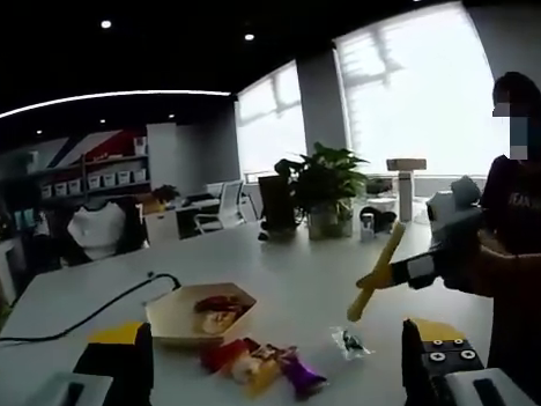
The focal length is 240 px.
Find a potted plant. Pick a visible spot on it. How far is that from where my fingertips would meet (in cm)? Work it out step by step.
Where the fingertips would meet: at (274, 310), depth ≈ 12.4 cm
Potted plant: at (324, 182), depth ≈ 88.5 cm
Forward = object depth - fingertip depth = 88.5 - 12.4 = 76.1 cm
Right of the fingertips ≈ 16.9 cm
Down from the fingertips ≈ -17.9 cm
Straight-line distance = √(forward² + right² + down²) = √(76.1² + 16.9² + (-17.9)²) = 80.0 cm
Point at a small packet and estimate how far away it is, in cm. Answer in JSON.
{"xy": [349, 344], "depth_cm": 30.3}
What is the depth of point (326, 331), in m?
0.344
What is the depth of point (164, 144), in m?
4.490
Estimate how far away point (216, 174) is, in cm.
484.7
